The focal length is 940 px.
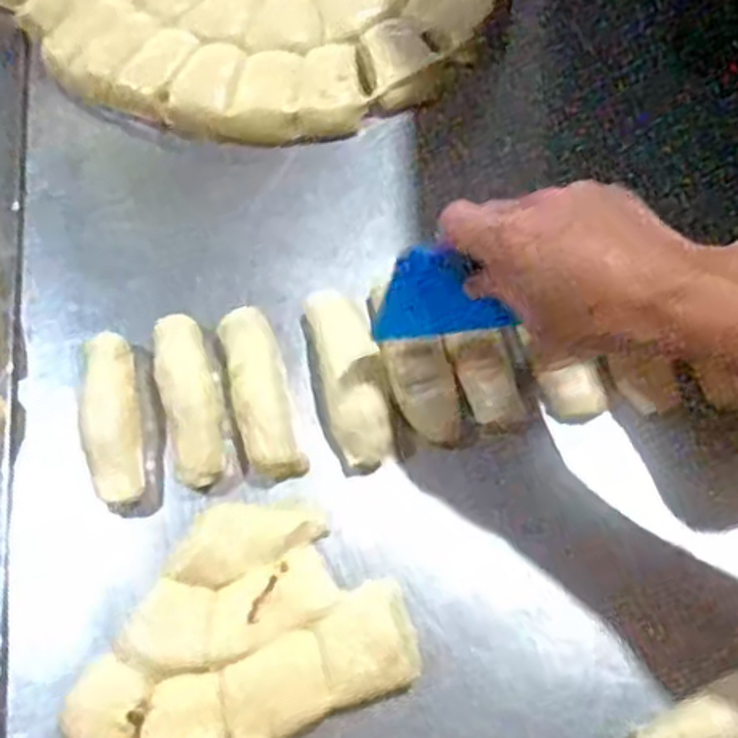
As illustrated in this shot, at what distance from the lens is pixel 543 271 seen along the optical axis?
413 mm

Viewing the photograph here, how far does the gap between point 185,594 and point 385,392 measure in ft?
0.523

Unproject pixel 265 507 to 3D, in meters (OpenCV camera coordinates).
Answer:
(-0.058, 0.078, 0.527)

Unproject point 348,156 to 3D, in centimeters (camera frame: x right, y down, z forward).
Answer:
(-1.3, -13.7, 60.5)

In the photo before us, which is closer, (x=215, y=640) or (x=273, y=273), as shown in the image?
(x=215, y=640)

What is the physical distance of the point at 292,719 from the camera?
0.486 metres

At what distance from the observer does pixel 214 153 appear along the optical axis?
0.614 metres

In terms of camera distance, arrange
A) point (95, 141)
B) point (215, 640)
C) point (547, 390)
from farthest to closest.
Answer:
point (95, 141), point (547, 390), point (215, 640)

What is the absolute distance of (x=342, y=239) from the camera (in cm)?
59.5

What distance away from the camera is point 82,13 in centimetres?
64.4

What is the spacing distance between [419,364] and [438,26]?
0.240 m

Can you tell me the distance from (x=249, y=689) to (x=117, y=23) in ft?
1.449

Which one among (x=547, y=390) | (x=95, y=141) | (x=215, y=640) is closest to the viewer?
(x=215, y=640)

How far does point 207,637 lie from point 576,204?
11.50 inches

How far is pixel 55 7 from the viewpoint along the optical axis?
66.2cm

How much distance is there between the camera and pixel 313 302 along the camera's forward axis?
57.3 centimetres

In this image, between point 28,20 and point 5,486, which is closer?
point 5,486

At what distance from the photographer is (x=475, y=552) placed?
1.724ft

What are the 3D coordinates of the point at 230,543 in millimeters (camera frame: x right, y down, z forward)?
(-77, 97, 518)

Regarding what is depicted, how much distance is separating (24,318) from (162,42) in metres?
0.207

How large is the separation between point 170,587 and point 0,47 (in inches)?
16.19

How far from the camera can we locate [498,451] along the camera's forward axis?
551mm

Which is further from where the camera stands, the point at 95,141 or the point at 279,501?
the point at 95,141
